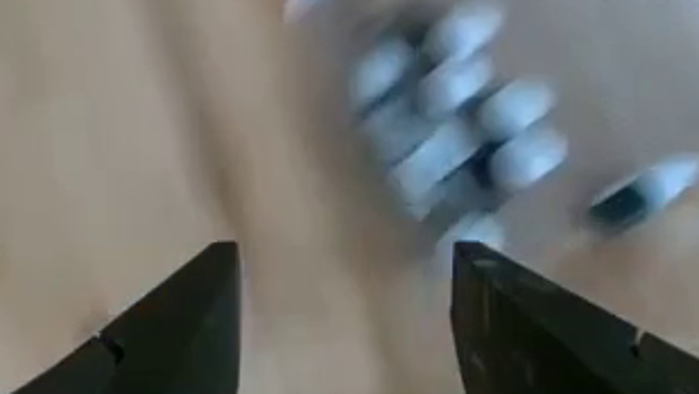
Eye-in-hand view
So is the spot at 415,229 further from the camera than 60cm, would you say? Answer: No
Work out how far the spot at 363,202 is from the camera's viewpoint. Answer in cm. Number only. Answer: 31.6
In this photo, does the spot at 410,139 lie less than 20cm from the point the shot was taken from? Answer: No
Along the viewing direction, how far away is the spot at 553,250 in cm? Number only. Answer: 32.9
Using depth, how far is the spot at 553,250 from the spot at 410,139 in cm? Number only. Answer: 8.4
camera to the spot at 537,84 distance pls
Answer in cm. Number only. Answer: 32.3
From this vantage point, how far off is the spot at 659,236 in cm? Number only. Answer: 33.6
